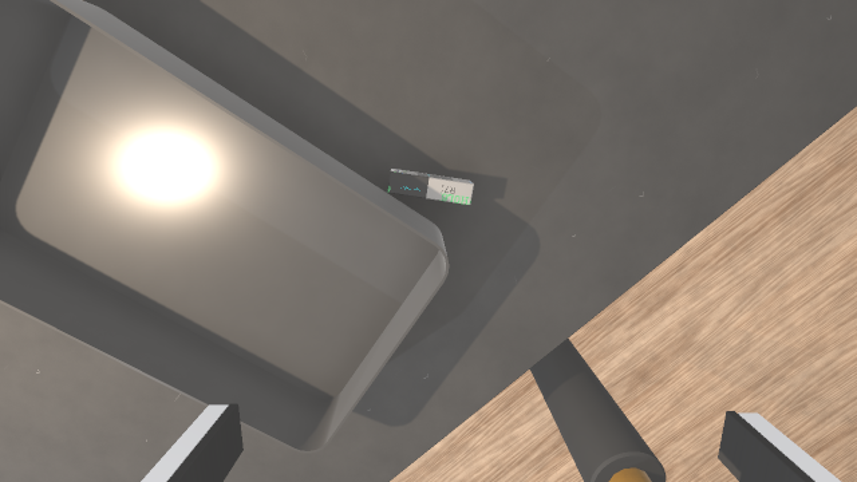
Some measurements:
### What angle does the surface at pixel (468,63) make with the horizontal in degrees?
around 0°

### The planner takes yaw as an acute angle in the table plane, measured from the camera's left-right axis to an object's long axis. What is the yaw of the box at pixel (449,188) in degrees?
around 9°

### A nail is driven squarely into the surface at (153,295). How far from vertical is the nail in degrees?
around 0°

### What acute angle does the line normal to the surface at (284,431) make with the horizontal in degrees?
around 0°

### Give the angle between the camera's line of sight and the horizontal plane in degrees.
around 75°

